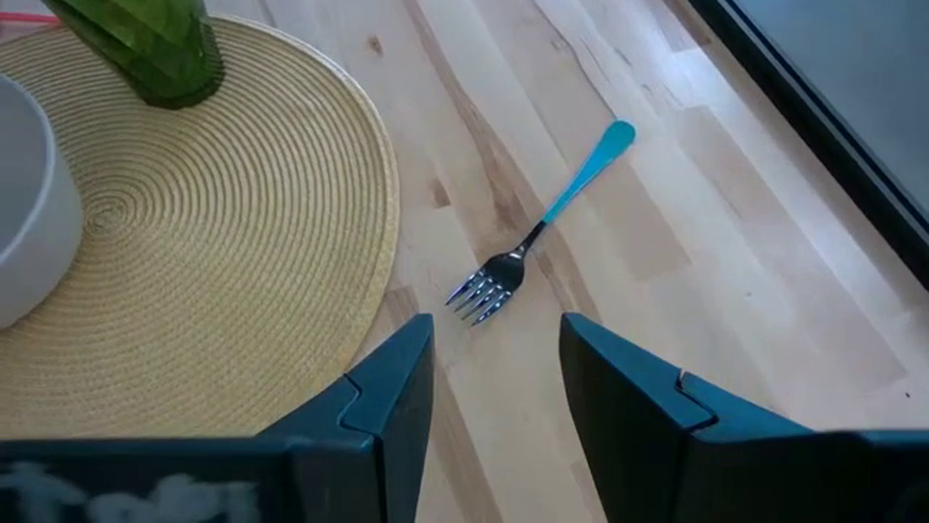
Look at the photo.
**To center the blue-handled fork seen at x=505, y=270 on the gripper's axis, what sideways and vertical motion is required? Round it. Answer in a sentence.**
To center the blue-handled fork seen at x=505, y=270 on the tool axis, the gripper moves 0.02m to the right and 0.05m down.

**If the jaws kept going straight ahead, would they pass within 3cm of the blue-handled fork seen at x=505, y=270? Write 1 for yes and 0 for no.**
0

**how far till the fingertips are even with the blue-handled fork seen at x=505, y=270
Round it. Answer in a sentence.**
The forward offset of the blue-handled fork seen at x=505, y=270 from the gripper's fingertips along the gripper's pointing direction is 0.18m.

